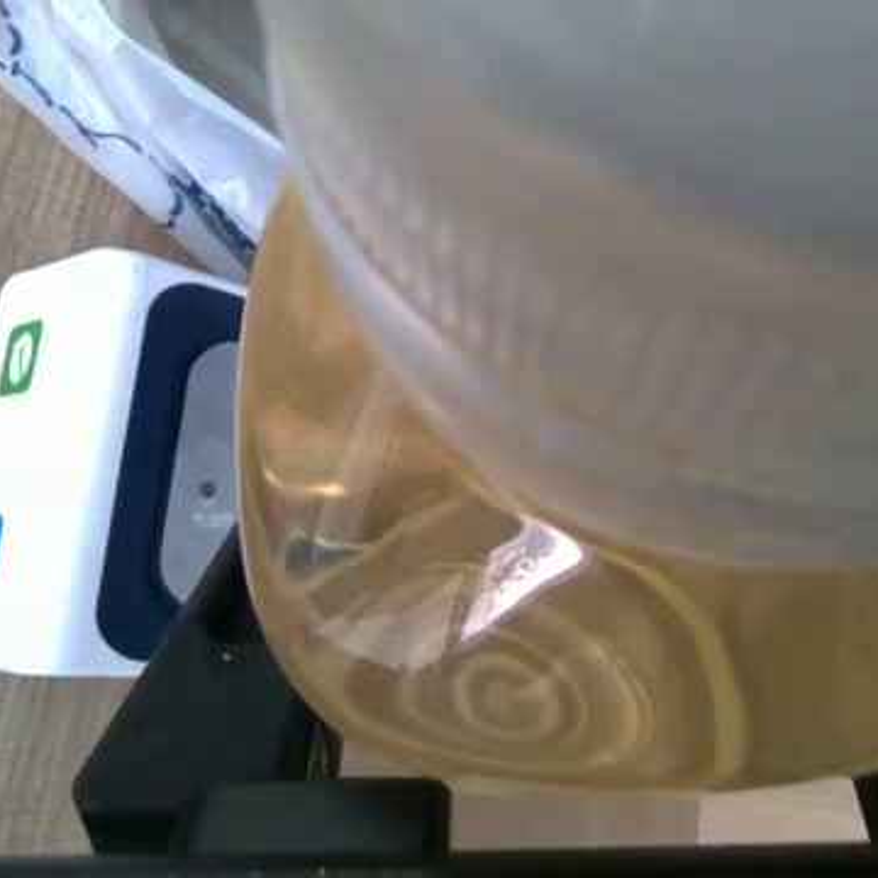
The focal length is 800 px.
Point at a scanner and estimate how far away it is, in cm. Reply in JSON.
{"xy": [86, 501], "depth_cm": 17.2}
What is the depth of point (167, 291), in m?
0.185
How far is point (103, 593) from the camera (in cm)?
17.2
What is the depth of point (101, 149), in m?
0.214
